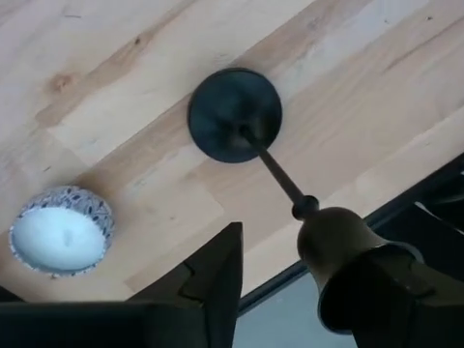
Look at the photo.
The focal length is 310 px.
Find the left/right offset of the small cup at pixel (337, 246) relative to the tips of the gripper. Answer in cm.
Right by 1.1 centimetres
